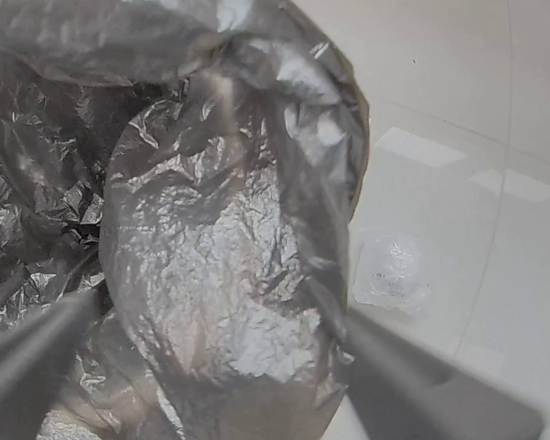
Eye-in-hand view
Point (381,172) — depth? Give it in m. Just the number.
0.361
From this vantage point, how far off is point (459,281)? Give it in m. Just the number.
0.357
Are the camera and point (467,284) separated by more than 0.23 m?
Yes
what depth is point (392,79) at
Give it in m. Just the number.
0.363
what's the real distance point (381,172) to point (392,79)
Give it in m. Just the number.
0.115
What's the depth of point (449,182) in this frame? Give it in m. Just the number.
0.360
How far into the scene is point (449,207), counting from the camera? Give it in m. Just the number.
0.360
